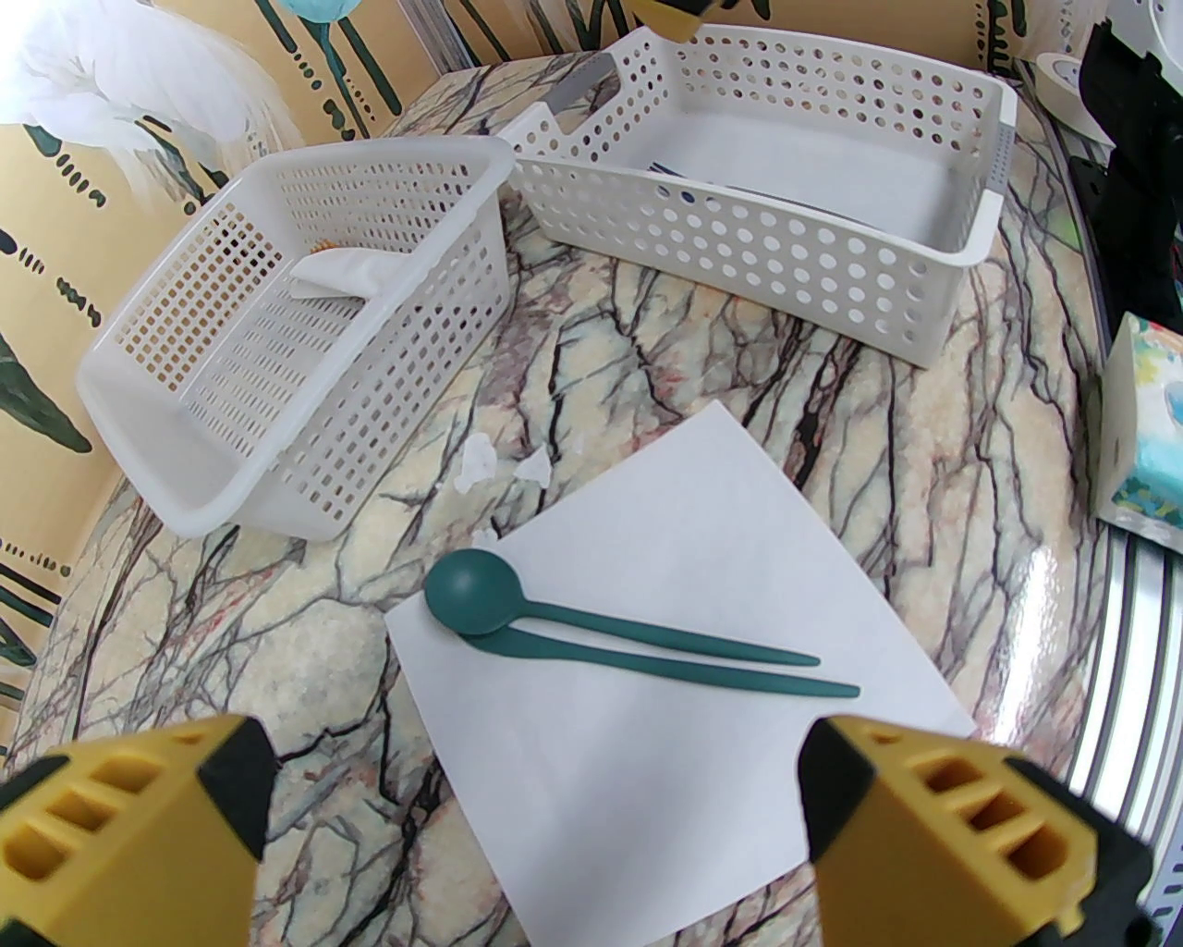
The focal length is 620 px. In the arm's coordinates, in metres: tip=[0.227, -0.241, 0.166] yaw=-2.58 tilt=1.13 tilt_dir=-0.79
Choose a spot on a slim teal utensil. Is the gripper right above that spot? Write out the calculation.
Slim teal utensil: at (506, 643)
Going straight down, the gripper lands at: (672, 780)
Error right in the picture ≈ -0.069 m
Error up in the picture ≈ 0.069 m
Picture right, in the arm's axes = (cos(yaw), sin(yaw)) = (cos(-2.58), sin(-2.58)) = (-0.846, -0.533)
Picture up, in the arm's axes = (-sin(yaw), cos(yaw)) = (0.533, -0.846)
Move = error right × picture right + error up × picture up = -0.069 × (-0.846, -0.533) + 0.069 × (0.533, -0.846) = (0.095, -0.022) m
Target = tip + move = (0.227, -0.241) + (0.095, -0.022) = (0.322, -0.263) m
Length of the move = √(0.095² + (-0.022)²) = 0.098 m
Lined up (within 0.02 m)? 0.098 ≥ 0.02, so no
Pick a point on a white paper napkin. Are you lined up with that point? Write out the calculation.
White paper napkin: at (626, 804)
Going straight down, the gripper lands at: (672, 780)
Error right in the picture ≈ -0.019 m
Error up in the picture ≈ -0.008 m
Picture right, in the arm's axes = (cos(yaw), sin(yaw)) = (cos(-2.58), sin(-2.58)) = (-0.846, -0.533)
Picture up, in the arm's axes = (-sin(yaw), cos(yaw)) = (0.533, -0.846)
Move = error right × picture right + error up × picture up = -0.019 × (-0.846, -0.533) + (-0.008) × (0.533, -0.846) = (0.012, 0.017) m
Target = tip + move = (0.227, -0.241) + (0.012, 0.017) = (0.239, -0.224) m
Length of the move = √(0.012² + 0.017²) = 0.021 m
Lined up (within 0.02 m)? 0.021 ≥ 0.02, so no
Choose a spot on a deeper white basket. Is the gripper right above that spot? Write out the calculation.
Deeper white basket: at (244, 402)
Going straight down, the gripper lands at: (672, 780)
Error right in the picture ≈ -0.289 m
Error up in the picture ≈ 0.274 m
Picture right, in the arm's axes = (cos(yaw), sin(yaw)) = (cos(-2.58), sin(-2.58)) = (-0.846, -0.533)
Picture up, in the arm's axes = (-sin(yaw), cos(yaw)) = (0.533, -0.846)
Move = error right × picture right + error up × picture up = -0.289 × (-0.846, -0.533) + 0.274 × (0.533, -0.846) = (0.391, -0.078) m
Target = tip + move = (0.227, -0.241) + (0.391, -0.078) = (0.618, -0.319) m
Length of the move = √(0.391² + (-0.078)²) = 0.399 m
Lined up (within 0.02 m)? 0.399 ≥ 0.02, so no
